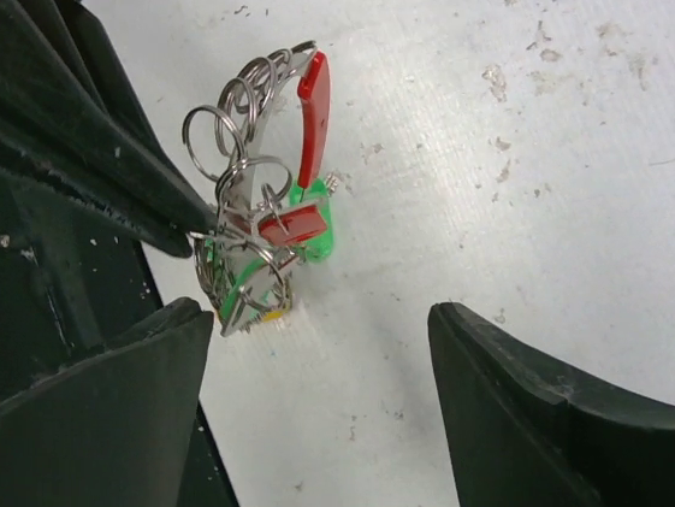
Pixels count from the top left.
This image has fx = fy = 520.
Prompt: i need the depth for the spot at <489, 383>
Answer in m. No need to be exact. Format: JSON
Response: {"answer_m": 0.10}

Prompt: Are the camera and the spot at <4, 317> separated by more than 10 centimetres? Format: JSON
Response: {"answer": true}

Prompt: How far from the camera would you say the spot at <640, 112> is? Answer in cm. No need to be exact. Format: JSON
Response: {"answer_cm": 28}

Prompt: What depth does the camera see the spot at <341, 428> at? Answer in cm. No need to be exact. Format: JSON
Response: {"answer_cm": 30}

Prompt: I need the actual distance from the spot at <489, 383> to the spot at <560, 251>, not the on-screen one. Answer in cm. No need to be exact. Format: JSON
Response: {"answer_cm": 21}

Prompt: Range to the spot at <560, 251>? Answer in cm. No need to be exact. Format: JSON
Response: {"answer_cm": 29}

